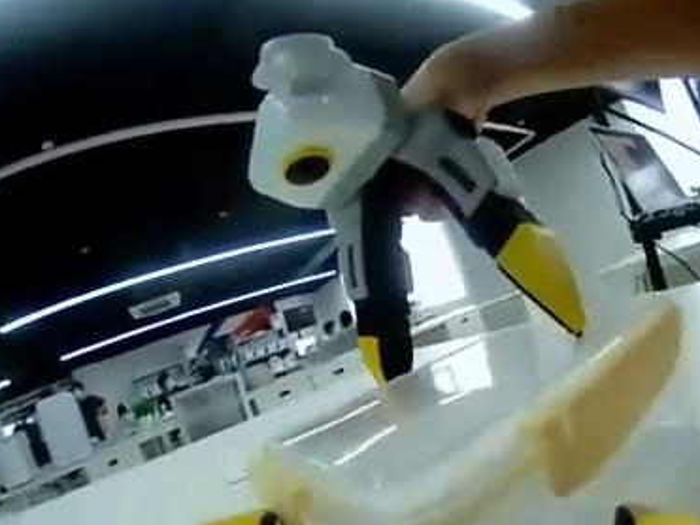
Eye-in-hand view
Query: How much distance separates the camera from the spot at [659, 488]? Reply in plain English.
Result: From the lens, the spot at [659, 488] is about 11 cm away.
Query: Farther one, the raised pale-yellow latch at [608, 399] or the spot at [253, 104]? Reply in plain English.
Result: Of the raised pale-yellow latch at [608, 399] and the spot at [253, 104], the one with the larger depth is the spot at [253, 104].
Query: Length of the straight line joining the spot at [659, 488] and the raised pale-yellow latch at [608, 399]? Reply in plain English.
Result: From the spot at [659, 488] to the raised pale-yellow latch at [608, 399] it is 9 cm.
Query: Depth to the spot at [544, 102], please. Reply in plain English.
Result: In camera coordinates, the spot at [544, 102] has a depth of 424 cm.
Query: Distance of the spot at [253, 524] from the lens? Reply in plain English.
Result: The estimated depth of the spot at [253, 524] from the camera is 9 cm.
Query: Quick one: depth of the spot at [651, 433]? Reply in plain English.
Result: In this image, the depth of the spot at [651, 433] is roughly 16 cm.
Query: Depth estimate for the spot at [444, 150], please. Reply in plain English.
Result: In camera coordinates, the spot at [444, 150] has a depth of 18 cm.
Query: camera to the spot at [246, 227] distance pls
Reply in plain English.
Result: In camera coordinates, the spot at [246, 227] has a depth of 473 cm.
